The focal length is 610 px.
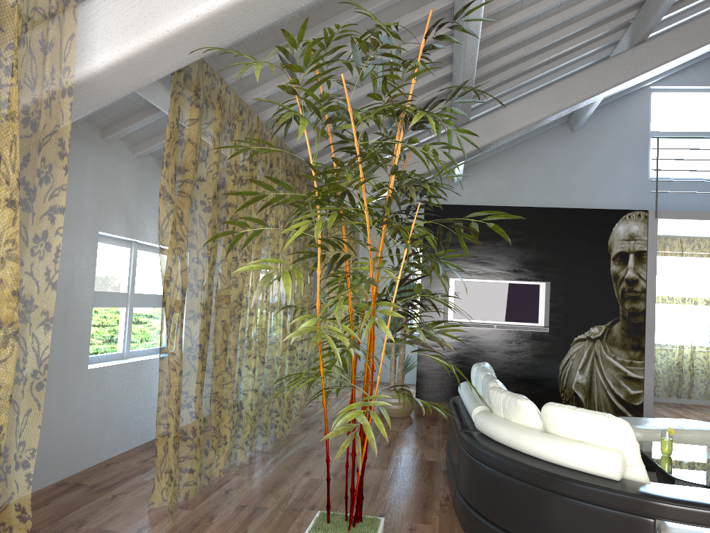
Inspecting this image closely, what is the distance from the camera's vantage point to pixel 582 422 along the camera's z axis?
278cm

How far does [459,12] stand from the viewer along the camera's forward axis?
2537mm

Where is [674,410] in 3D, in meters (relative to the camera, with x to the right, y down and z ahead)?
(4.37, 1.97, 8.41)

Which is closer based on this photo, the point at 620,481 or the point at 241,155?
the point at 620,481

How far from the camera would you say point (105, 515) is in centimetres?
331

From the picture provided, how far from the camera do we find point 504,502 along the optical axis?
295 centimetres

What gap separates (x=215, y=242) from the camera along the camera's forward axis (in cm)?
1087

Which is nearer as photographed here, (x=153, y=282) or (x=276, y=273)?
(x=153, y=282)

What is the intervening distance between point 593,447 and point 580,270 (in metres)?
5.58

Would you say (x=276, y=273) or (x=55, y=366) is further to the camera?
(x=276, y=273)

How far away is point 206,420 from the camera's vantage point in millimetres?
7003

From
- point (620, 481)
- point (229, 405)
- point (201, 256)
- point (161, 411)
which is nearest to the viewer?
point (620, 481)

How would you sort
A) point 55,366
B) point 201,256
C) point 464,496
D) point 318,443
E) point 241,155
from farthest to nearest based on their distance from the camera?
point 241,155 > point 201,256 > point 318,443 > point 55,366 > point 464,496

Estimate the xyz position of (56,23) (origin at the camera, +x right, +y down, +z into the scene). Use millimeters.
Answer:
(-3309, -2686, 6816)

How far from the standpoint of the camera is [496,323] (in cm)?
795

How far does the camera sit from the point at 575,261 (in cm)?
791

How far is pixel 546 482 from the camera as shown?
8.97 ft

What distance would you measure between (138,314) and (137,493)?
1.76m

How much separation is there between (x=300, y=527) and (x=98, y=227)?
2.37m

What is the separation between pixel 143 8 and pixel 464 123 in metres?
4.67

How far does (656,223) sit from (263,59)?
5855 millimetres

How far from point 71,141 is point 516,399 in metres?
3.05

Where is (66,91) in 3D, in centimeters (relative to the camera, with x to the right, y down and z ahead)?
(-321, -195, 686)
